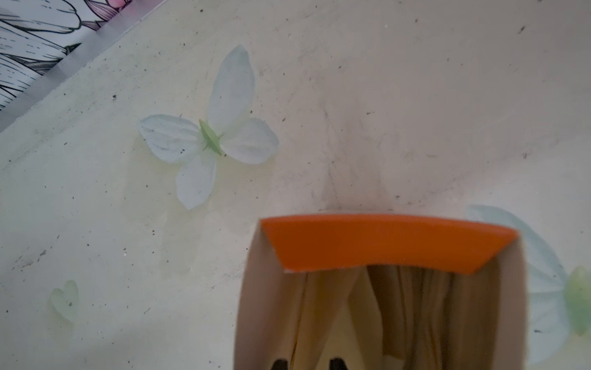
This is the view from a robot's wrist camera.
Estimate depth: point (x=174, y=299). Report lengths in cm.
about 20.5 cm
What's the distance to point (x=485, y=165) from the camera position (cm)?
about 15.2 cm
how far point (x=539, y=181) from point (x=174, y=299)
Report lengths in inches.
about 9.7 in
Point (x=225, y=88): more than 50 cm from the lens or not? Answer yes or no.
no
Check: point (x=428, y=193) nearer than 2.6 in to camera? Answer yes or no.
no
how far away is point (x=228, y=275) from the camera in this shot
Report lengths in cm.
about 19.3 cm
